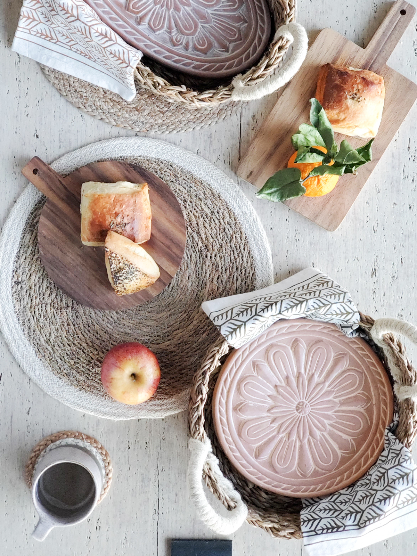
Would the ceramic mug make it through a 40 millimeters-wide passage? True or false?
Answer: false
Quick check: width of the woven rattan mat located at (147,322)?
Answer: Approximately 321 millimeters.
I need the width of the round terracotta plate with floral carving located at (303,408).
Answer: Something like 223 millimeters.
What is the longest measurement of the ceramic mug?
Answer: Approximately 124 millimeters.
What's the z-distance of the round terracotta plate with floral carving located at (303,408) from the camera?
Answer: About 871 millimeters from the camera.
I'd like to know the distance between the ceramic mug located at (65,488) and the woven rattan mat located at (147,322).
Answer: The distance is about 228 millimeters.
